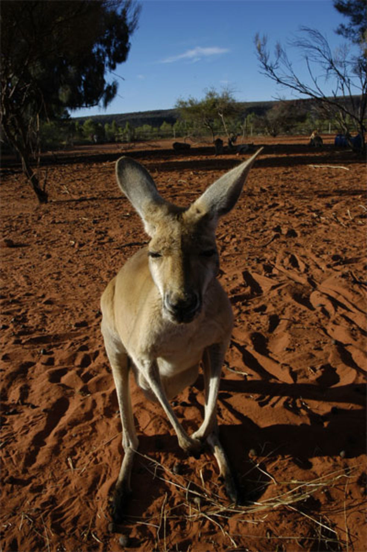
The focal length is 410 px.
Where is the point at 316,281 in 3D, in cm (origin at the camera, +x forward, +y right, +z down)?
(427, 140, 6)

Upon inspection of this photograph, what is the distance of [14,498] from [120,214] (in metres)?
5.75

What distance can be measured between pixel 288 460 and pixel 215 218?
148 cm

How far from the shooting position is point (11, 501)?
229 centimetres

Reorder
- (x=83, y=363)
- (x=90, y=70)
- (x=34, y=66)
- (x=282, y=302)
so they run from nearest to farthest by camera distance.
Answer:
(x=83, y=363) → (x=282, y=302) → (x=34, y=66) → (x=90, y=70)

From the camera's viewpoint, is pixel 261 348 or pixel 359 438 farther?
pixel 261 348

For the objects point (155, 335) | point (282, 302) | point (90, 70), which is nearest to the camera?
point (155, 335)

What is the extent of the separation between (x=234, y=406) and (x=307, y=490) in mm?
747

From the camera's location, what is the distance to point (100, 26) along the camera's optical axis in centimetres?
1210

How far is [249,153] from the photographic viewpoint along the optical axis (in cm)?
1619

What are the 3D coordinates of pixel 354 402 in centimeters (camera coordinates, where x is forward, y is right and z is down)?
(269, 113, 84)

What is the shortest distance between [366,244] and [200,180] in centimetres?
578

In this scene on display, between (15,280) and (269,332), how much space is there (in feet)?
10.5

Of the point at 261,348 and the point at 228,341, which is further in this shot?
the point at 261,348

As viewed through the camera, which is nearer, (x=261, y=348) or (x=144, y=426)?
(x=144, y=426)

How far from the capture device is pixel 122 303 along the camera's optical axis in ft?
8.32

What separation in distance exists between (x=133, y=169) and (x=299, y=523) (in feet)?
6.69

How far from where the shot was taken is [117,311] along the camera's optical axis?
256 cm

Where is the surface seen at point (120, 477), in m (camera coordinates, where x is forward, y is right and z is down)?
(2.36, -0.36, 1.17)

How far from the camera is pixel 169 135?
128 feet

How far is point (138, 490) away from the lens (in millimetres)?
2354

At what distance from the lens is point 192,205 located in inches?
87.2

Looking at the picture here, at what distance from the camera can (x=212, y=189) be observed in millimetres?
2150
